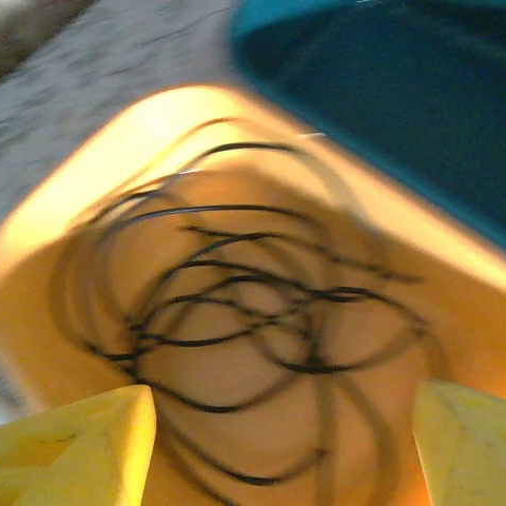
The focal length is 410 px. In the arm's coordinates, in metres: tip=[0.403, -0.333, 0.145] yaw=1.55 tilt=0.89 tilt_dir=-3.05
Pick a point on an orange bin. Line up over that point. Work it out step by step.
Orange bin: at (36, 227)
Where the gripper would land: (318, 423)
Gap right in the image ≈ -0.135 m
Gap up in the image ≈ 0.092 m
Image right, in the arm's axes = (cos(yaw), sin(yaw)) = (cos(1.55), sin(1.55)) = (0.021, 1.000)
Image up, in the arm's axes = (-sin(yaw), cos(yaw)) = (-1.000, 0.021)
Move = gap right × image right + gap up × image up = -0.135 × (0.021, 1.000) + 0.092 × (-1.000, 0.021) = (-0.095, -0.133) m
New position = tip + move = (0.403, -0.333) + (-0.095, -0.133) = (0.308, -0.466) m
Distance to move = √((-0.095)² + (-0.133)²) = 0.163 m
Lined up to begin with (within 0.02 m)? 0.163 ≥ 0.02, so no
